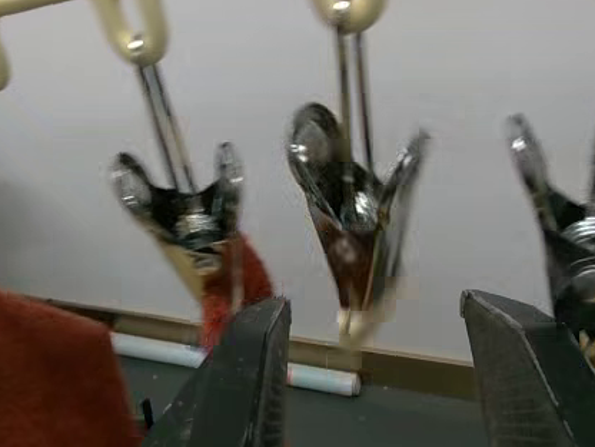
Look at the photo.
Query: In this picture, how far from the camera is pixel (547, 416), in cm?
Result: 6.7
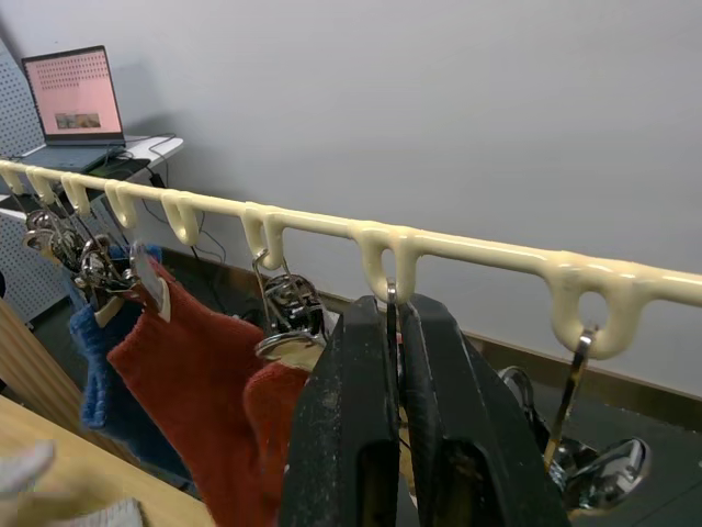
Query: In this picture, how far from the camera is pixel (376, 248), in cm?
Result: 11.4
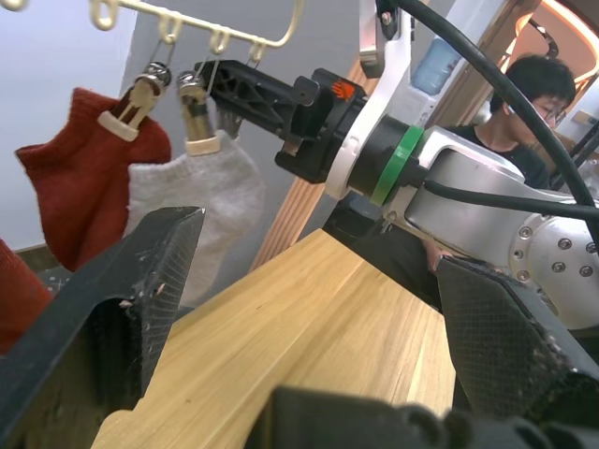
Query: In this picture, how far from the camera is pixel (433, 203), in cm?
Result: 17.8
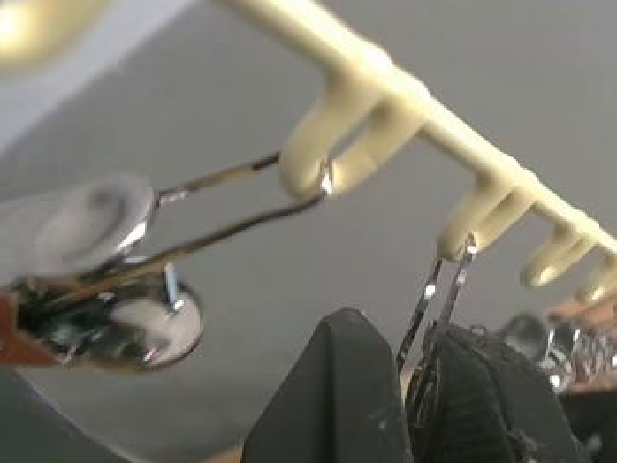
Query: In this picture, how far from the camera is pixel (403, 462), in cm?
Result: 6.3
